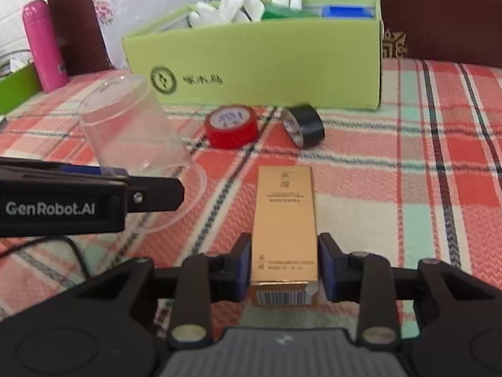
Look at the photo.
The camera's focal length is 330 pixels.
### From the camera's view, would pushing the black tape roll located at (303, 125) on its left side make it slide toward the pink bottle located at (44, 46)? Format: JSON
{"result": "no"}

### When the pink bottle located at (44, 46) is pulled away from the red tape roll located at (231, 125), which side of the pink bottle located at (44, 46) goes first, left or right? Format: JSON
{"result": "left"}

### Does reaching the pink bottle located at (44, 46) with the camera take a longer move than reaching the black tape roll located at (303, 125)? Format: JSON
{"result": "yes"}

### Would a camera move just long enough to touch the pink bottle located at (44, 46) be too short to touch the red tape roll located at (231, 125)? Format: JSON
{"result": "no"}

